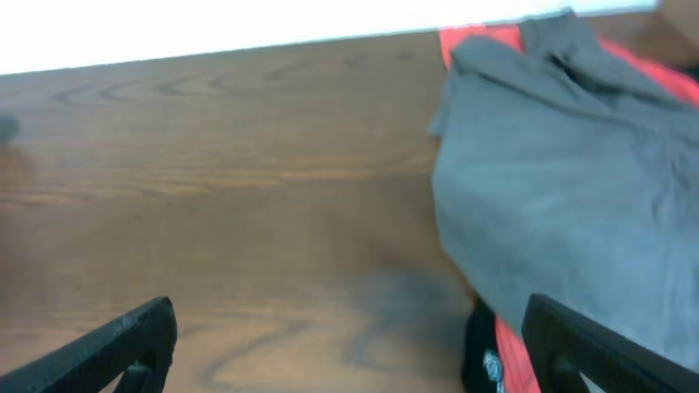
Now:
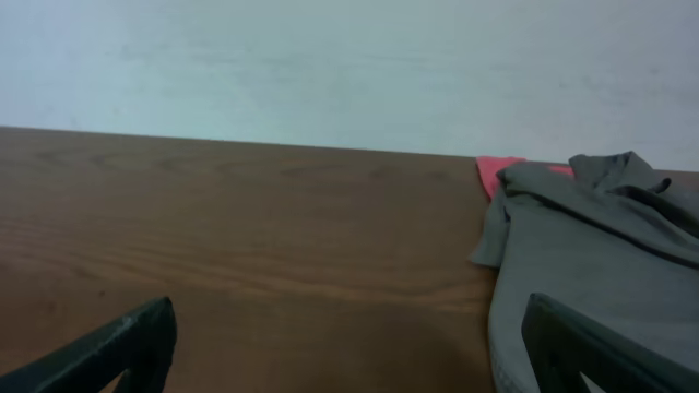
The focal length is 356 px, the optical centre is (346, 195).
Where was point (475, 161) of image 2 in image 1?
[438, 34]
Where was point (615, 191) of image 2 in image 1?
[542, 56]
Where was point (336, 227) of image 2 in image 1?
[323, 121]
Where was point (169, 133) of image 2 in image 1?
[158, 51]
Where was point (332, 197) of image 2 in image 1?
[316, 93]
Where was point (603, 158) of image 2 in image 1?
[547, 20]
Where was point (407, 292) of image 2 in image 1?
[381, 163]
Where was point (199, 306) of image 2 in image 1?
[239, 198]
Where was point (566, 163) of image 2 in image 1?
[521, 20]
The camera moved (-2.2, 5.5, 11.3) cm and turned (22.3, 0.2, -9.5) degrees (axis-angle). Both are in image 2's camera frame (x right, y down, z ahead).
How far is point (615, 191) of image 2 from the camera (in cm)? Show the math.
In image 1: (542, 56)
Lens distortion: small
Without the rotation = (542, 56) rotated by (-22.3, -0.2, 9.5) degrees = (538, 232)
Shift in x = 538 - 615 = -77 px
Pixels from centre = 538 - 346 = 192 px
Depth = (focal length * move right - pixels from centre * move ahead) / shift = (356 * (-2.2) - 192 * 11.3) / (-77) = (-783.2 - 2169.6) / (-77) = -2952.8 / (-77) = 38.3 cm
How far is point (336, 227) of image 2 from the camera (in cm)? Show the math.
In image 1: (323, 121)
Lens distortion: small
Without the rotation = (323, 121) rotated by (-22.3, -0.2, 9.5) degrees = (323, 258)
Shift in y = 258 - 227 = 31 px
Pixels from centre = 258 - 195 = 63 px
Depth = (focal length * move down - pixels from centre * move ahead) / shift = (356 * 5.5 - 63 * 11.3) / 31 = (1958 - 711.9) / 31 = 1246.1 / 31 = 40.2 cm
